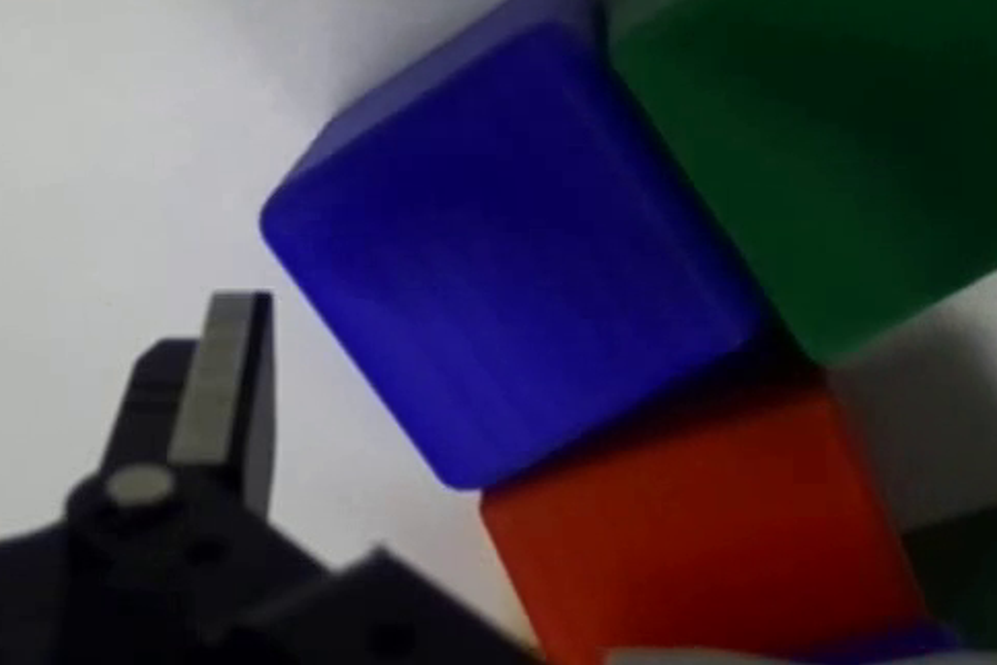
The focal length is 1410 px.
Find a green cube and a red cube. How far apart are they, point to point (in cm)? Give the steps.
Green cube: pixel (911, 87), depth ≈ 16.7 cm
Red cube: pixel (705, 519), depth ≈ 18.5 cm
Gap in the image plane ≈ 5.9 cm
Depth gap = 18.5 - 16.7 = 1.8 cm
Straight-line distance = √(gap in the image plane² + depth gap²) = √(5.9² + 1.8²) = 6.2 cm
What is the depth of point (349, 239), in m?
0.183
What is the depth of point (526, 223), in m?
0.179
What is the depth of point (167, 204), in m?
0.240
